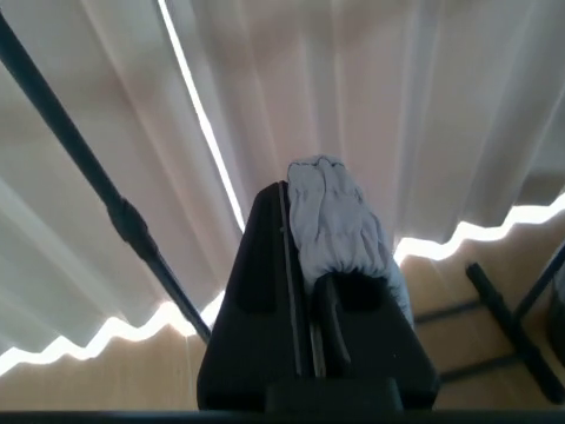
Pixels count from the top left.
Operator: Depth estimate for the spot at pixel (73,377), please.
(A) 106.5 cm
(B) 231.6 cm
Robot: A
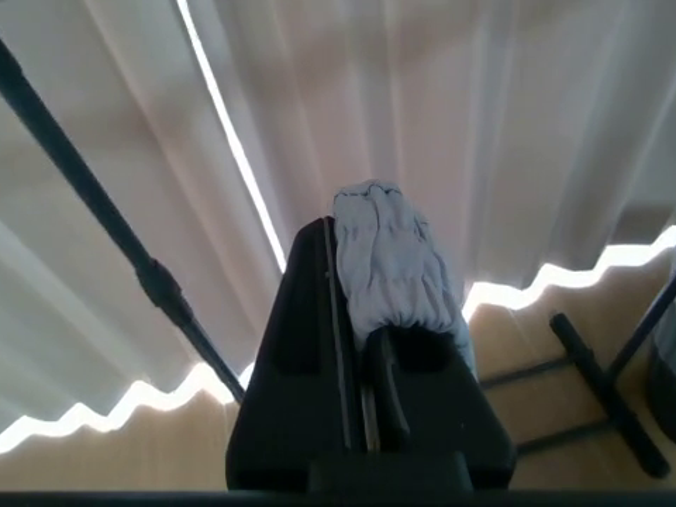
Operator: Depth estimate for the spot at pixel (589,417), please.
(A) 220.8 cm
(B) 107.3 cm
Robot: B
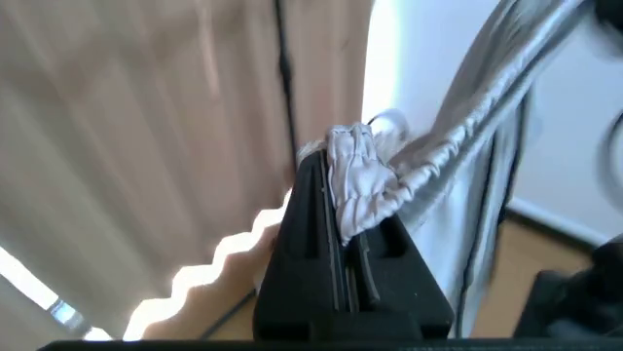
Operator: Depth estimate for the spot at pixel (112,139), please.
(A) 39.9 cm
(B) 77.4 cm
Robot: B
